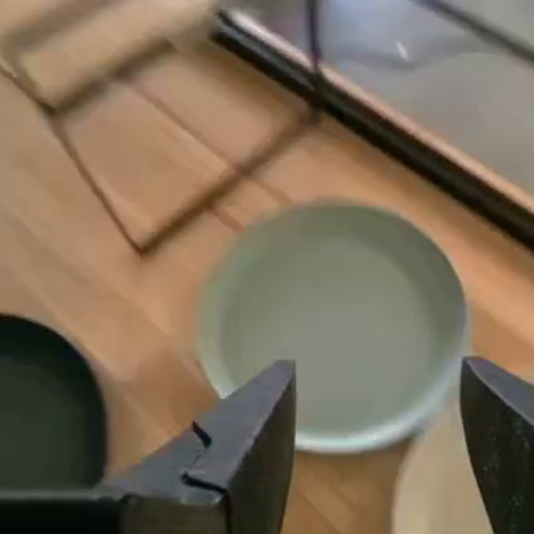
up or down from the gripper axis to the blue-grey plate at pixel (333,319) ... down
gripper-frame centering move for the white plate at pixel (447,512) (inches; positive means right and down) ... [2.4, 7.1]
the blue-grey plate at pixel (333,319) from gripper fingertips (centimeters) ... 26.5
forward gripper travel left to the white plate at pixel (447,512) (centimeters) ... 15.3
